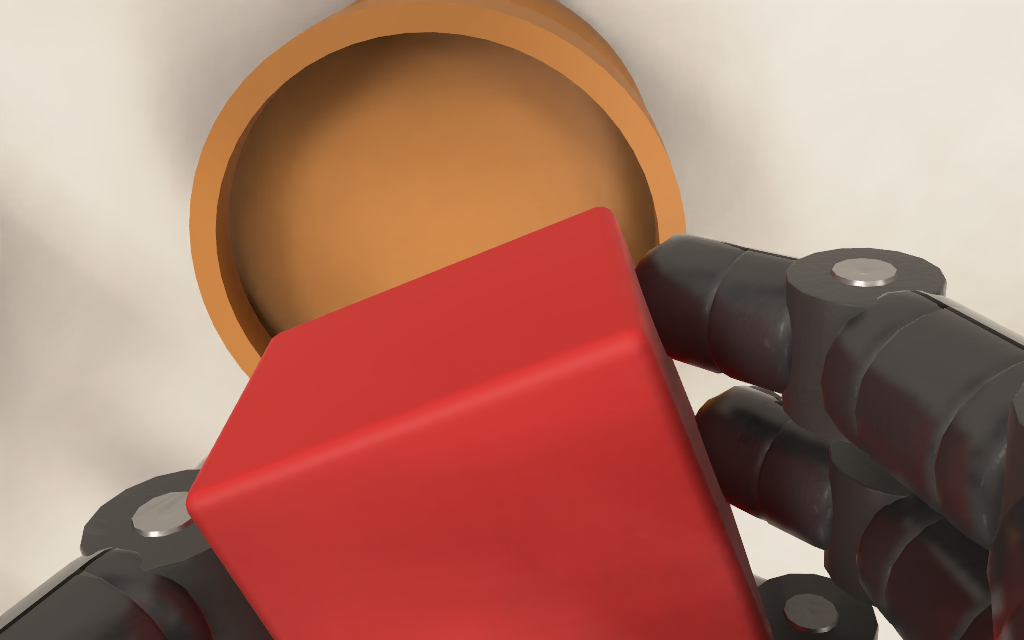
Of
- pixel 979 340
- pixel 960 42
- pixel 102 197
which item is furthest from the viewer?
pixel 102 197

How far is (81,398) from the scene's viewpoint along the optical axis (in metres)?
0.312

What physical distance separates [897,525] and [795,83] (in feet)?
0.597

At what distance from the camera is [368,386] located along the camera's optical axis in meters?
0.103

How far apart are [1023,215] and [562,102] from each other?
144 millimetres

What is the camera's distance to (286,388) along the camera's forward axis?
112 millimetres

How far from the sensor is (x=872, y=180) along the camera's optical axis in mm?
270

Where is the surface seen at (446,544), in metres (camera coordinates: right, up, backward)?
(-0.007, -0.023, -0.098)

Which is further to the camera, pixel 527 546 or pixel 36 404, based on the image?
pixel 36 404

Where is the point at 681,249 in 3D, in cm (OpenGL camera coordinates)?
(2.0, 0.8, -11.5)

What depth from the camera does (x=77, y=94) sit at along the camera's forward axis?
269 mm

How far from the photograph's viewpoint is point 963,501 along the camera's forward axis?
80 mm

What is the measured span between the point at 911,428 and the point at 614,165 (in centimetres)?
14.9

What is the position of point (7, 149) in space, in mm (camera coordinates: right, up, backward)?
(-144, 49, -277)

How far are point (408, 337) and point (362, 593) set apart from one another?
2.8 cm

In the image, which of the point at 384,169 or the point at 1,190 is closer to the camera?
the point at 384,169

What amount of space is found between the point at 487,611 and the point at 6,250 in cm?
24.6

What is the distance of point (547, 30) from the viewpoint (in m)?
0.196

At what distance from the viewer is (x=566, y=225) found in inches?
4.79

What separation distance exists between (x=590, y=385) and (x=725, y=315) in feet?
0.082

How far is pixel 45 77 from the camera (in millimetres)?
267

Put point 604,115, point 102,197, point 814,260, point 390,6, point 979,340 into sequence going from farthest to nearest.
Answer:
point 102,197
point 604,115
point 390,6
point 814,260
point 979,340

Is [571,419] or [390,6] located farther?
[390,6]
